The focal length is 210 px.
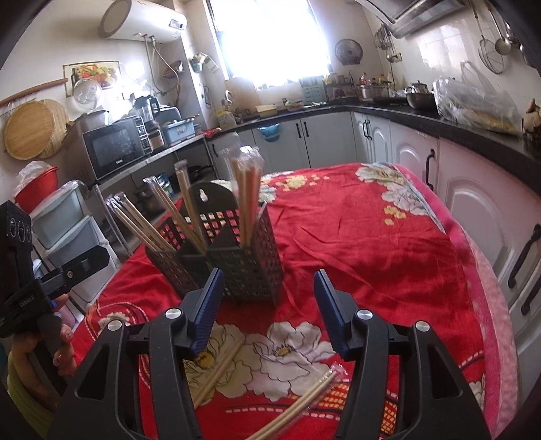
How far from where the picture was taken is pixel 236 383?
0.178m

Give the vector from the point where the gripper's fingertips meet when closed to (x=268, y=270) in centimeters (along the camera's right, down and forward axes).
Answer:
(-0.2, 2.2, 12.0)

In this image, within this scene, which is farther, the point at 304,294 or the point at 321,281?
the point at 304,294

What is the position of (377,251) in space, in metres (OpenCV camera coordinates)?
(0.158, 0.042, 0.272)

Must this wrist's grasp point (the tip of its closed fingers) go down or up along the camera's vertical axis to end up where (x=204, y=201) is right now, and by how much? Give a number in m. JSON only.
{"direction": "up", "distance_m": 0.067}

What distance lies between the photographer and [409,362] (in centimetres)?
5.0

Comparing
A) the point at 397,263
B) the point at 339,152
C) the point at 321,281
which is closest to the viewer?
the point at 321,281

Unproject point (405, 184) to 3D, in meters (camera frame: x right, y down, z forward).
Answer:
(0.348, -0.097, 0.439)

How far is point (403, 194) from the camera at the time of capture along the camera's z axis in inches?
15.67

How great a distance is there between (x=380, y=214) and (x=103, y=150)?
46.53 inches

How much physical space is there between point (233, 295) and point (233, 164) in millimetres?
187

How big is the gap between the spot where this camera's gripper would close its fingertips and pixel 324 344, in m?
0.136

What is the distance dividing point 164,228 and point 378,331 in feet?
1.055

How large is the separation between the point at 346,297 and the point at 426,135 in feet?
1.989

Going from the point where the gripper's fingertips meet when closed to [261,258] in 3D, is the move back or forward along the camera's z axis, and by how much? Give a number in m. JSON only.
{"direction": "forward", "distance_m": 0.101}

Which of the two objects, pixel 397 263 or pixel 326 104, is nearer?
pixel 397 263

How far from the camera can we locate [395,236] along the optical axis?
0.289 meters

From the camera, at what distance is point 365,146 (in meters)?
1.241

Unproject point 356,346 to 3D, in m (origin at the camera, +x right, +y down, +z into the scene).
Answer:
(0.032, 0.045, 0.061)

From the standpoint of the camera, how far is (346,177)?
53.0 centimetres

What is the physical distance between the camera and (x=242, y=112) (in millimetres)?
1974

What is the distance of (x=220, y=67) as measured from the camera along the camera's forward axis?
5.851ft

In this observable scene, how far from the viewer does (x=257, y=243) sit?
0.730 ft

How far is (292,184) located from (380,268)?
36.8 centimetres

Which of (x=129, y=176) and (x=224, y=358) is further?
(x=129, y=176)

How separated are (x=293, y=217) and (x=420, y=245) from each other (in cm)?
25.6

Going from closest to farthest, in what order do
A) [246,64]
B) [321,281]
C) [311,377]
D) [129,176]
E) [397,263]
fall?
[321,281]
[311,377]
[397,263]
[129,176]
[246,64]
